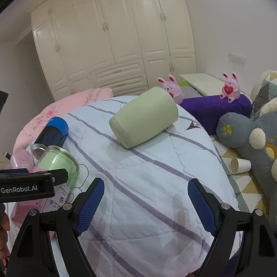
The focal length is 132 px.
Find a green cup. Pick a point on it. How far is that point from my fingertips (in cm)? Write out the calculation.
Where the fingertips would meet: at (146, 182), depth: about 12.9 cm
Green cup: at (143, 117), depth: about 19.7 cm
Ahead = object depth - fingertip depth = 19.7 - 12.9 = 6.8 cm
Right of the fingertips: about -0.3 cm
Down from the fingertips: about -8.0 cm
Total distance = sqrt(ahead^2 + right^2 + down^2) = sqrt(6.8^2 + (-0.3)^2 + (-8.0)^2) = 10.5 cm
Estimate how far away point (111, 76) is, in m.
1.678
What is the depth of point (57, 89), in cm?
165.6
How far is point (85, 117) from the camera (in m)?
0.365
